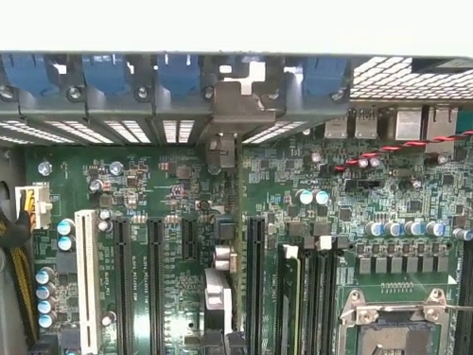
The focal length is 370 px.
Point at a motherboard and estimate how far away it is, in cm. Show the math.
Position in the image: (335, 239)
Endpoints: (36, 272), (460, 276)
Size in pixels = sqrt((460 - 36)**2 + (276 - 272)**2) = 424 px
Actual size ~ 27.3 cm
Distance = focal length * actual size / size in pixels = 370 * 27.3 / 424 = 23.8 cm
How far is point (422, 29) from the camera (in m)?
0.076
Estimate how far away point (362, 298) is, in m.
0.243
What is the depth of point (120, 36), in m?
0.073
